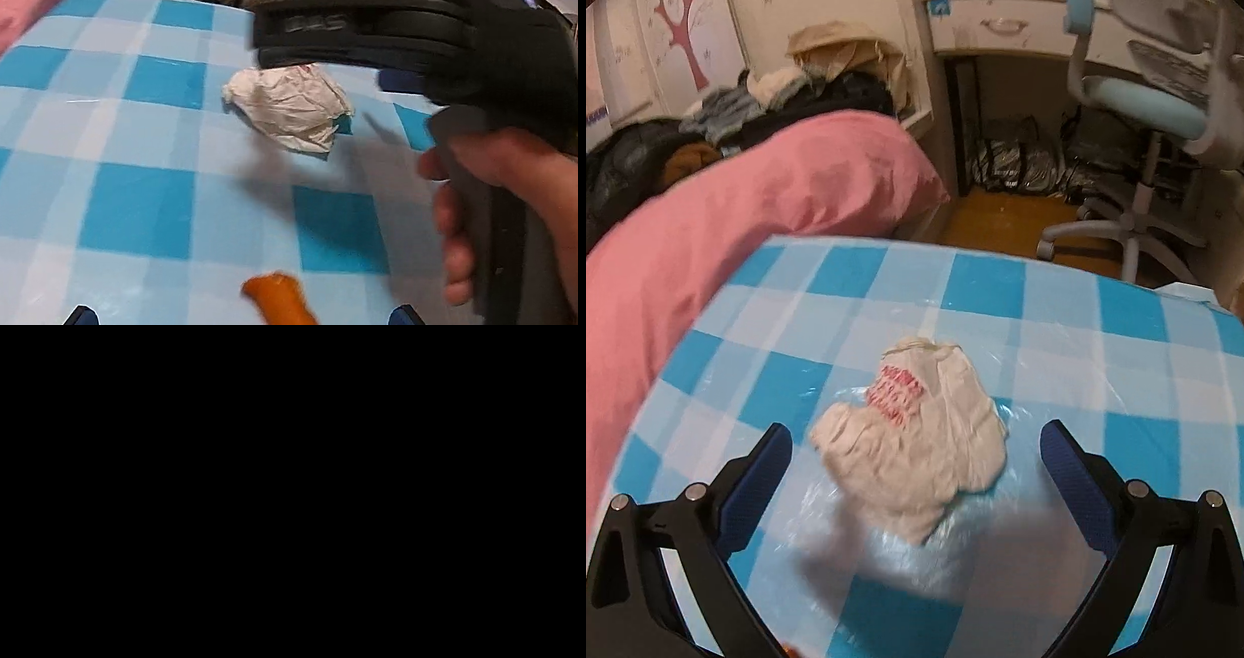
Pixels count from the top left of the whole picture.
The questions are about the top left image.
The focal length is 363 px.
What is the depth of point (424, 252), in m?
0.204
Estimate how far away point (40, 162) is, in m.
0.179
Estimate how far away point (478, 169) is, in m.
0.096
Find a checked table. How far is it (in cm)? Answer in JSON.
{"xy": [138, 208], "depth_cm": 17.8}
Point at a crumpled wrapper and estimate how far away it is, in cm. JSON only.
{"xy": [288, 108], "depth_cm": 22.0}
